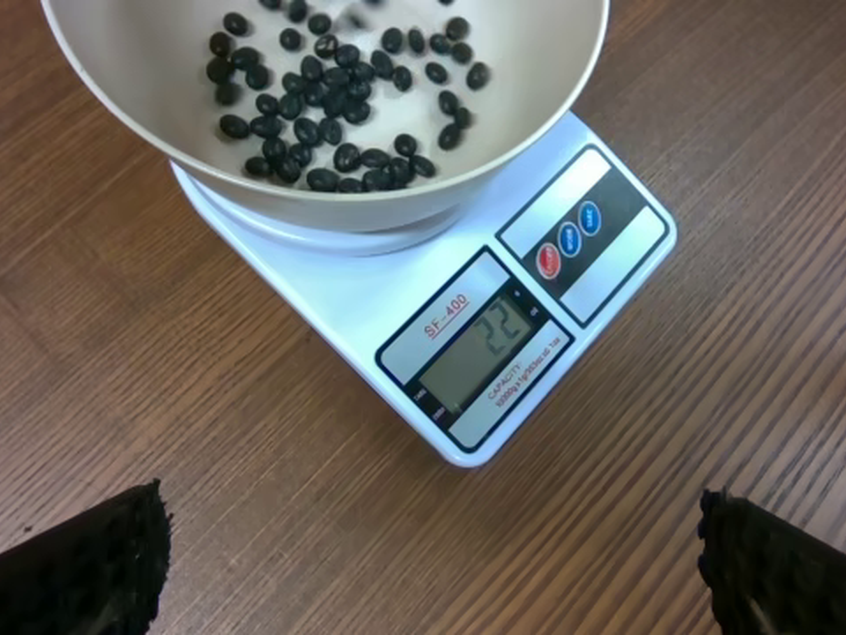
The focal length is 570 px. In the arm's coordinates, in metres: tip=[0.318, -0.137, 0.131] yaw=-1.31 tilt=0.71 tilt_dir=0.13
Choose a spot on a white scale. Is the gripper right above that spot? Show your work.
White scale: at (464, 318)
Going straight down, the gripper lands at: (404, 487)
Error right in the picture ≈ 0.021 m
Error up in the picture ≈ 0.068 m
Picture right, in the arm's axes = (cos(yaw), sin(yaw)) = (cos(-1.31), sin(-1.31)) = (0.258, -0.966)
Picture up, in the arm's axes = (-sin(yaw), cos(yaw)) = (0.966, 0.258)
Move = error right × picture right + error up × picture up = 0.021 × (0.258, -0.966) + 0.068 × (0.966, 0.258) = (0.071, -0.003) m
Goal = tip + move = (0.318, -0.137) + (0.071, -0.003) = (0.389, -0.140) m
Length of the move = √(0.071² + (-0.003)²) = 0.071 m
Lined up (within 0.02 m)? 0.071 ≥ 0.02, so no
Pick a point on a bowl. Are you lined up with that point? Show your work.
Bowl: at (131, 41)
Going straight down, the gripper lands at: (404, 487)
Error right in the picture ≈ -0.099 m
Error up in the picture ≈ 0.143 m
Picture right, in the arm's axes = (cos(yaw), sin(yaw)) = (cos(-1.31), sin(-1.31)) = (0.258, -0.966)
Picture up, in the arm's axes = (-sin(yaw), cos(yaw)) = (0.966, 0.258)
Move = error right × picture right + error up × picture up = -0.099 × (0.258, -0.966) + 0.143 × (0.966, 0.258) = (0.113, 0.133) m
Goal = tip + move = (0.318, -0.137) + (0.113, 0.133) = (0.431, -0.004) m
Length of the move = √(0.113² + 0.133²) = 0.175 m
Lined up (within 0.02 m)? 0.175 ≥ 0.02, so no
